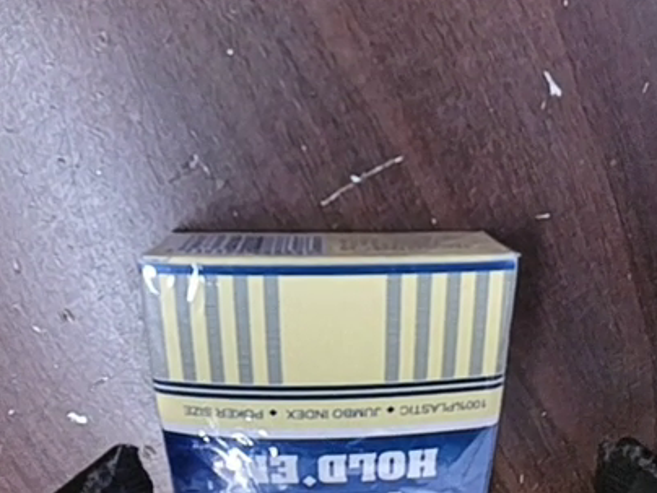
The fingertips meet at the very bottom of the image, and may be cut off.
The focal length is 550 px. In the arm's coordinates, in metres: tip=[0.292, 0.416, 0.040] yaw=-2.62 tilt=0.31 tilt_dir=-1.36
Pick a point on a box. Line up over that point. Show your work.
Box: at (329, 365)
Where the gripper would land: (374, 470)
Offset right in the image: about -0.007 m
Offset up in the image: about 0.024 m
Image right, in the arm's axes = (cos(yaw), sin(yaw)) = (cos(-2.62), sin(-2.62)) = (-0.867, -0.498)
Image up, in the arm's axes = (-sin(yaw), cos(yaw)) = (0.498, -0.867)
Move = offset right * image right + offset up * image up = -0.007 * (-0.867, -0.498) + 0.024 * (0.498, -0.867) = (0.018, -0.017) m
New position = tip + move = (0.292, 0.416) + (0.018, -0.017) = (0.310, 0.399) m
Length of the move = sqrt(0.018^2 + (-0.017)^2) = 0.025 m
Lined up before moving (within 0.02 m)? 0.025 >= 0.02, so no
